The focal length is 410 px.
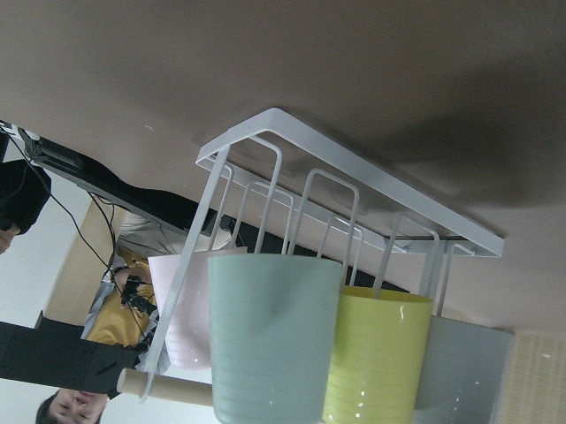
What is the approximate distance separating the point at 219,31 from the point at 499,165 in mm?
163

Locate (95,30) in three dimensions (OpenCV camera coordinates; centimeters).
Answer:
(-9.9, -9.7, 21.5)

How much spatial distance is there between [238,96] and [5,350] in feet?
3.434

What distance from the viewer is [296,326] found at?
20.2cm

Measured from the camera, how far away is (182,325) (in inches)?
11.34

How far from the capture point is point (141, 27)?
0.201 metres

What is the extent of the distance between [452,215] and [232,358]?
0.637 ft

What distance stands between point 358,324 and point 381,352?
20mm

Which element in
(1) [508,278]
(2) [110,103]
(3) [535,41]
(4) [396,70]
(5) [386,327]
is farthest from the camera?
(1) [508,278]

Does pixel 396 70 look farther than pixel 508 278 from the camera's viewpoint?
No

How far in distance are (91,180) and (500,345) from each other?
1.612 feet

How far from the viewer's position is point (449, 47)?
153 millimetres

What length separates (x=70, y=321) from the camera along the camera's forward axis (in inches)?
41.14

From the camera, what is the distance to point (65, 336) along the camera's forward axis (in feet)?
3.410

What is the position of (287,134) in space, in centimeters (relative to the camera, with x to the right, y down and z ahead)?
(0.3, -4.6, 23.6)

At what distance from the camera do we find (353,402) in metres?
0.242

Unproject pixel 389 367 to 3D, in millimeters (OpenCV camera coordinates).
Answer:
(62, 89, 239)

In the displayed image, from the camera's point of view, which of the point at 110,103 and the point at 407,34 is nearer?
the point at 407,34

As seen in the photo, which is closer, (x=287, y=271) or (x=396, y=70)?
(x=396, y=70)

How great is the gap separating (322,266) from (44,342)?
1051 mm

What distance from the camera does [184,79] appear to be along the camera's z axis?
23.9cm

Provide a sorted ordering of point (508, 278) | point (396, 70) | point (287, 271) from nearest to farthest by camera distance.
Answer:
point (396, 70) < point (287, 271) < point (508, 278)

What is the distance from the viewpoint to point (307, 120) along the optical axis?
24.3cm
